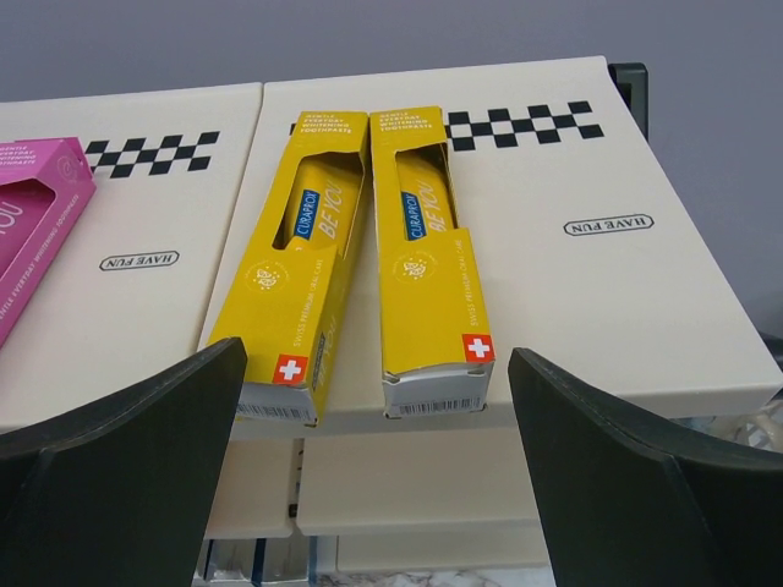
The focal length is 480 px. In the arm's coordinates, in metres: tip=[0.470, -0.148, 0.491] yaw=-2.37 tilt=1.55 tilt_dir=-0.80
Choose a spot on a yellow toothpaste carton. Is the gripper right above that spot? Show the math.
Yellow toothpaste carton: pixel (436, 336)
Where the gripper would land: (381, 409)
Error right in the image ~ 0.019 m
Error up in the image ~ 0.008 m
Image right, in the arm's axes = (cos(yaw), sin(yaw)) = (cos(-2.37), sin(-2.37)) = (-0.717, -0.697)
Image up, in the arm's axes = (-sin(yaw), cos(yaw)) = (0.697, -0.717)
Move = error right * image right + error up * image up = 0.019 * (-0.717, -0.697) + 0.008 * (0.697, -0.717) = (-0.008, -0.019) m
Goal = tip + move = (0.470, -0.148) + (-0.008, -0.019) = (0.462, -0.167) m
Distance to move = sqrt((-0.008)**2 + (-0.019)**2) = 0.021 m
Lined up (within 0.02 m)? 0.021 >= 0.02, so no
